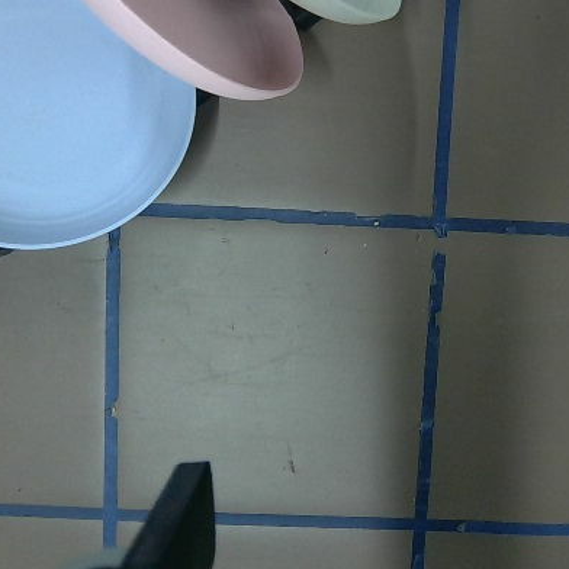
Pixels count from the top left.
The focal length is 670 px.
Could you work out the full three-part move from my fingertips to the plate at [39, 131] in m? Roughly is fine.
=> left: 0.24; up: 0.09; forward: 0.32
